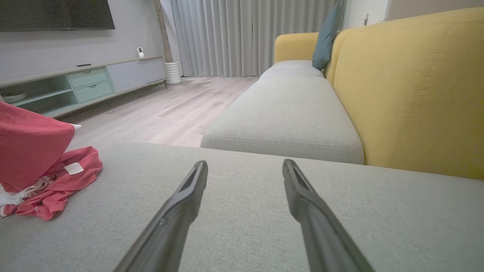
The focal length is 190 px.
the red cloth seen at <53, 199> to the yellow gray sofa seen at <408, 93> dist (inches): 30.9
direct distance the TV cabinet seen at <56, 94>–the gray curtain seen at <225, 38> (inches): 112.6
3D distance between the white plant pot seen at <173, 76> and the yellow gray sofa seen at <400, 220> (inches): 145.3
